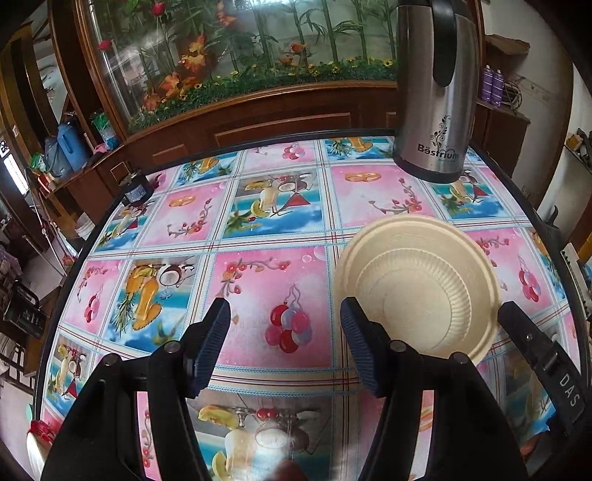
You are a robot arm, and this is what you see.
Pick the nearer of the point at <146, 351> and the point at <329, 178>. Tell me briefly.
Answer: The point at <146, 351>, it seems.
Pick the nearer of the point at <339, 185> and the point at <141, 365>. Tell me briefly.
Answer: The point at <141, 365>, it seems.
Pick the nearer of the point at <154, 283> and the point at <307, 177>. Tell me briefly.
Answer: The point at <154, 283>, it seems.
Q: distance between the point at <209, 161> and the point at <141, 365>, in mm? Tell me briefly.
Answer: 421 mm
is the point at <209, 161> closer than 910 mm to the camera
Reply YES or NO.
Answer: YES
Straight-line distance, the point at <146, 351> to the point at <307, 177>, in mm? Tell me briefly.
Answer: About 309 mm.
